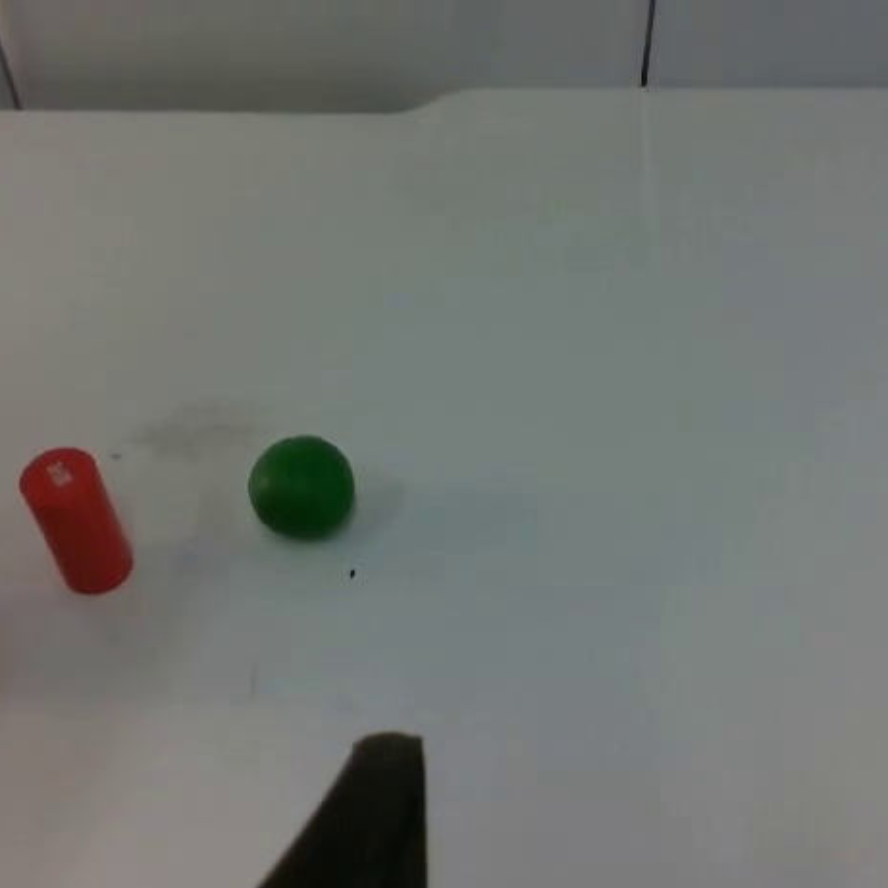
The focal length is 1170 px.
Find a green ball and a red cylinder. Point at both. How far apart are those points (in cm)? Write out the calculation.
Green ball: pixel (303, 482), depth ≈ 48.1 cm
Red cylinder: pixel (62, 482), depth ≈ 44.7 cm
Offset in the image plane ≈ 8.6 cm
Depth offset = 48.1 − 44.7 = 3.4 cm
Distance = √(offset in the image plane² + depth offset²) = √(8.6² + 3.4²) = 9.2 cm
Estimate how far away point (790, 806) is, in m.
0.424
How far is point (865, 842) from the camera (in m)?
0.415
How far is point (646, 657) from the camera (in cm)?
46.5
